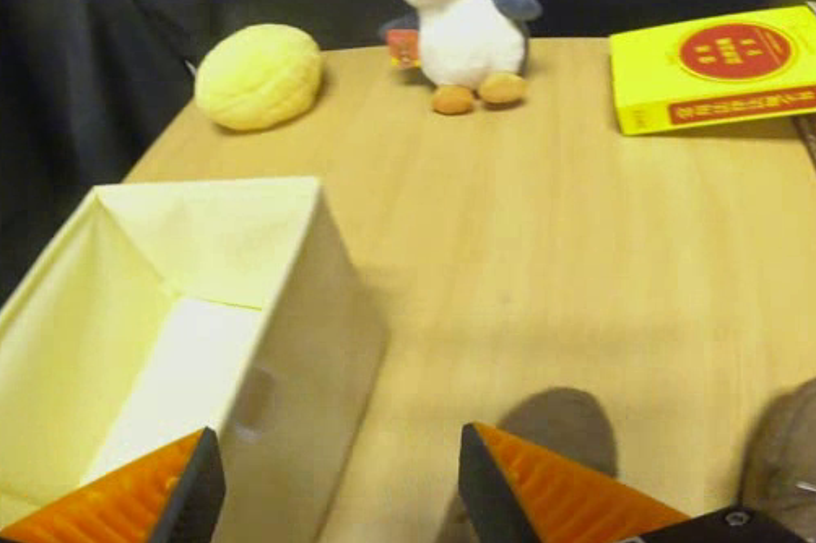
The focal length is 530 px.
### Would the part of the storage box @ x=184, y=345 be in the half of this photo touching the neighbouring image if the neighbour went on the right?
No.

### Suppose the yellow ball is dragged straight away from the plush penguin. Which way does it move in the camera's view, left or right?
Left.

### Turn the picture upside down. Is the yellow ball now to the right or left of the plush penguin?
Right.

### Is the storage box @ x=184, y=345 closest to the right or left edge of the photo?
Left.

